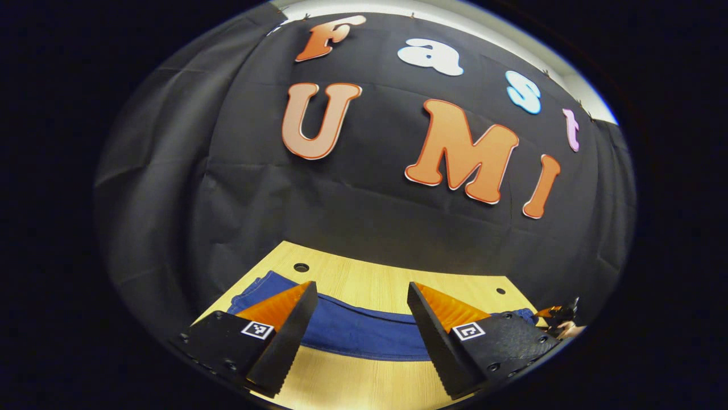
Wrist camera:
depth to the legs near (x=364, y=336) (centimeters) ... 34.3
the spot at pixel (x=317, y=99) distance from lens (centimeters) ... 49.0
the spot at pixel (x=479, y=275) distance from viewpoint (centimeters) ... 70.7
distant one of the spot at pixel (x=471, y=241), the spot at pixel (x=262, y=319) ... spot at pixel (x=471, y=241)
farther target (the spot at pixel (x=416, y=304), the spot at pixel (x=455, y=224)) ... spot at pixel (x=455, y=224)
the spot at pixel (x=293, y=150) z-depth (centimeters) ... 56.3
